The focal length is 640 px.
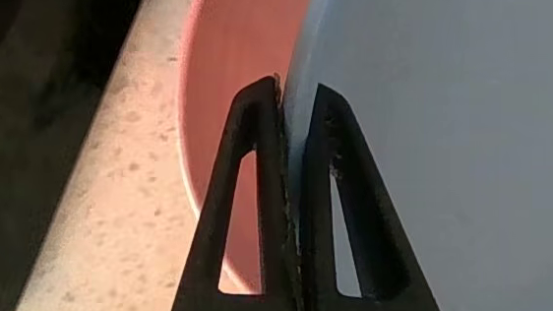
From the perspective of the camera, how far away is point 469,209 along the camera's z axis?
0.181m

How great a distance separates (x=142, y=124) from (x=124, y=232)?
0.040 metres

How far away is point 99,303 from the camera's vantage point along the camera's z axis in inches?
8.97

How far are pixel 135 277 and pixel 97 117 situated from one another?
0.060 meters

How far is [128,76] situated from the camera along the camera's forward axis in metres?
0.204

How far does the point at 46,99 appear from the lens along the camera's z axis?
7.79 inches

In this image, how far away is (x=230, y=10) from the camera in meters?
0.186

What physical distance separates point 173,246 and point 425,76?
0.369 feet

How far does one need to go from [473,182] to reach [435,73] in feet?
0.119

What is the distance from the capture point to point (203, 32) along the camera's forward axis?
18.4 centimetres

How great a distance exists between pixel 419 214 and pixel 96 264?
0.379 feet

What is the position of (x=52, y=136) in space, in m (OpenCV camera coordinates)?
(-0.073, -0.006, 0.203)

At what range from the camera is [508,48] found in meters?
0.168

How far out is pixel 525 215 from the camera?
0.627 ft

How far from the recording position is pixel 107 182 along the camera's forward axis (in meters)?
0.216

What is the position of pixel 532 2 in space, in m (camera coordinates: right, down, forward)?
(0.064, -0.039, 0.166)

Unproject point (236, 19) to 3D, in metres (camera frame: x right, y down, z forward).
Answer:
(-0.012, -0.041, 0.189)

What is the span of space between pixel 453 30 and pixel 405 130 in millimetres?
27
